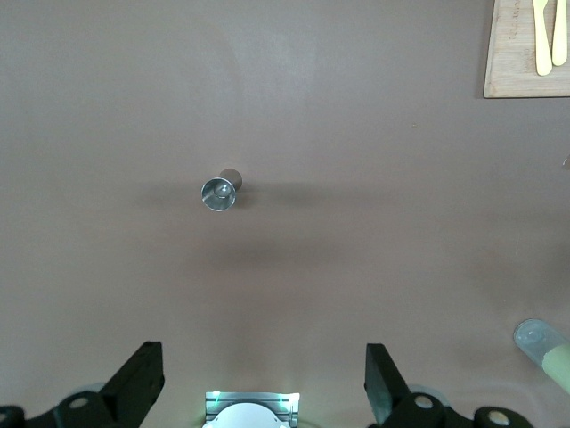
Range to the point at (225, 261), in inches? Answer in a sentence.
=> The point at (225, 261) appears at a camera distance of 25 in.
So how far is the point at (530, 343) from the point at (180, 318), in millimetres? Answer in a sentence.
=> The point at (530, 343) and the point at (180, 318) sit about 684 mm from each other.
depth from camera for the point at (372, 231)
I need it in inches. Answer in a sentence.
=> The point at (372, 231) sits 25 in from the camera.
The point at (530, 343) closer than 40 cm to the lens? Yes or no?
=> No.
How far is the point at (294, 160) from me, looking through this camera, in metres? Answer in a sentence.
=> Along the camera's viewing axis, the point at (294, 160) is 0.59 m out.
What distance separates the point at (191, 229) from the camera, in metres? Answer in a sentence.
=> The camera is separated from the point at (191, 229) by 0.62 m.
